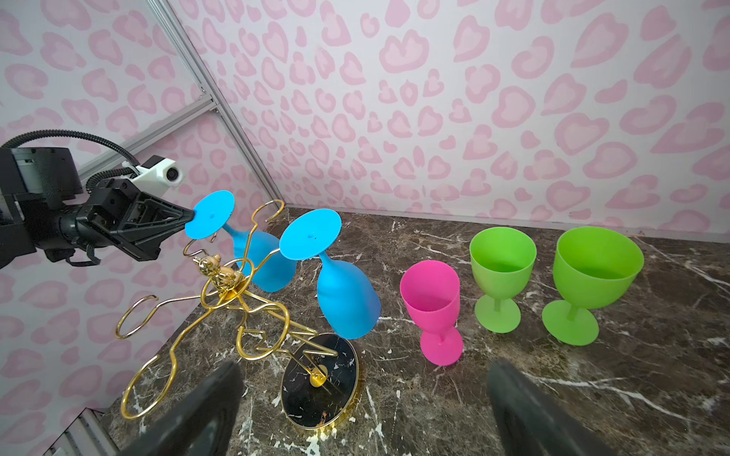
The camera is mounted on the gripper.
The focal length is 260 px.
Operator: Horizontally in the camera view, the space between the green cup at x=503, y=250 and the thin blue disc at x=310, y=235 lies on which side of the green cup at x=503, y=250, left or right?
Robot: left
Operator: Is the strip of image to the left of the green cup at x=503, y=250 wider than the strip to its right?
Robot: yes
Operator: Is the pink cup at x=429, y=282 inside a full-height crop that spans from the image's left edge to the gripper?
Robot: no
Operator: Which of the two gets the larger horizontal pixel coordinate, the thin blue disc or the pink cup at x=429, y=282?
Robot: the pink cup
